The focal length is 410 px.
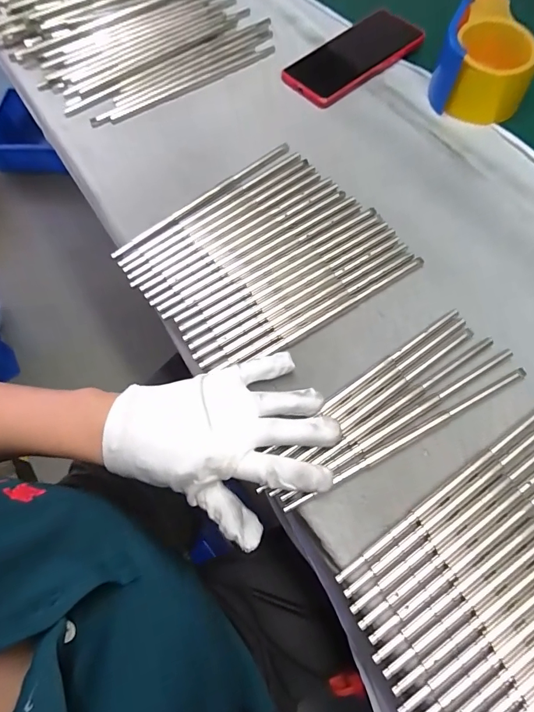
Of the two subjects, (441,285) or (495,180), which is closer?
(441,285)

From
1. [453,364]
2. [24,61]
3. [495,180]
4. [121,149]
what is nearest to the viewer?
[453,364]

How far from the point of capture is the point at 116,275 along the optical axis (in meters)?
1.532

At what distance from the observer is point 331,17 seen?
20.99 inches

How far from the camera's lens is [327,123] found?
459mm

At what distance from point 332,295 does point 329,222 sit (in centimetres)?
8.3

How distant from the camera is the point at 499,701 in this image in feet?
0.746

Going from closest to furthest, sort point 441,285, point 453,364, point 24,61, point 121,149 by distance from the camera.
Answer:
point 453,364
point 441,285
point 121,149
point 24,61

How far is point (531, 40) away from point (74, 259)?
4.750 ft

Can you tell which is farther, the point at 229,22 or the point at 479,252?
the point at 229,22

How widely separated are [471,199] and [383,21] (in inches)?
10.41

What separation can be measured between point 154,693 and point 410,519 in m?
0.182

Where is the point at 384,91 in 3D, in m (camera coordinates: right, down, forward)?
(0.131, -0.291, 0.465)

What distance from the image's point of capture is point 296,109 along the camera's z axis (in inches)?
18.63

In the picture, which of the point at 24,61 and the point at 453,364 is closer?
the point at 453,364

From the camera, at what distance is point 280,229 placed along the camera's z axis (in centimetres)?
39.9

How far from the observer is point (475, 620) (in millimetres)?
246

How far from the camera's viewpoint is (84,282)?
1.530 meters

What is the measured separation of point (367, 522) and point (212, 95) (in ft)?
1.618

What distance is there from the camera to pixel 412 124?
44.3 centimetres

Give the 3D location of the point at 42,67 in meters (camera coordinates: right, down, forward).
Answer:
(-0.269, -0.346, 0.530)

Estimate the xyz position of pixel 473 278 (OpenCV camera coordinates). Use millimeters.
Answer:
(183, -68, 361)

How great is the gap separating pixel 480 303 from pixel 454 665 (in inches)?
10.56
